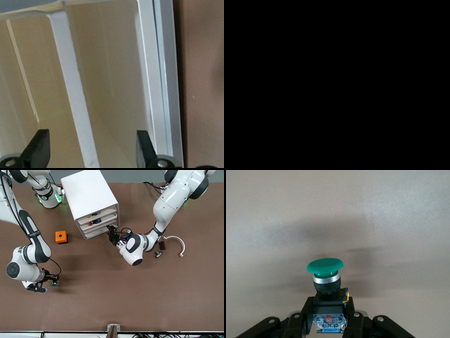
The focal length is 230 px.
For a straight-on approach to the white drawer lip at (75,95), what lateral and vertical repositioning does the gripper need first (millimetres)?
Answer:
13 mm left and 36 mm up
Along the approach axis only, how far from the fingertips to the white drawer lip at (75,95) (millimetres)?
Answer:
About 13 mm
